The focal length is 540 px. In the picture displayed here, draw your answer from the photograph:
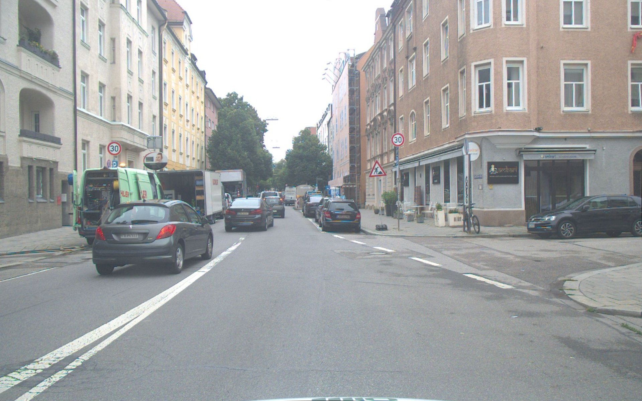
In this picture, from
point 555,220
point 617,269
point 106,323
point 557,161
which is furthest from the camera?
point 557,161

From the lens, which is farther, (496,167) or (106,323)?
(496,167)

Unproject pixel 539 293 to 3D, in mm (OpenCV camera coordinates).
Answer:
(3501, 1515, 8871)

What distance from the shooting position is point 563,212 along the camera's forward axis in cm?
1866

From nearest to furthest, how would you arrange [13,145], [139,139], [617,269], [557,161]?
[617,269], [13,145], [557,161], [139,139]

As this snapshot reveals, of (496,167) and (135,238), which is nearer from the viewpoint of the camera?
(135,238)

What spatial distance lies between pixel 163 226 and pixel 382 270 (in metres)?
4.56

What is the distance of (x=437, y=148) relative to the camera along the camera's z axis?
29.8 m

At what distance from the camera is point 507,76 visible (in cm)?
2296

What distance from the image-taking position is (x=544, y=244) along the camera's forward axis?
16277 mm

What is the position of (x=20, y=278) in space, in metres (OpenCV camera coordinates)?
(-6.21, 1.58, 10.96)

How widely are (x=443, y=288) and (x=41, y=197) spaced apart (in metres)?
21.3

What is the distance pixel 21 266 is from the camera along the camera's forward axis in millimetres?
13057

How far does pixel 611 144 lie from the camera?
928 inches

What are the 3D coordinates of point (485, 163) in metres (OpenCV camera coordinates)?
(6.85, -1.40, 23.25)

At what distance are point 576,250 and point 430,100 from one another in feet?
59.8

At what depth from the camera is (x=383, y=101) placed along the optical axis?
152ft

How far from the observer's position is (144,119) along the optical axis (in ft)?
130

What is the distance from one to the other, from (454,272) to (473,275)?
49 cm

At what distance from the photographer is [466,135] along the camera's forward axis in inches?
928

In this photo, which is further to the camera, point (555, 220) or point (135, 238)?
point (555, 220)

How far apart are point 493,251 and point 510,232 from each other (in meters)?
6.10

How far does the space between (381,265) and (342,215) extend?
11709 mm
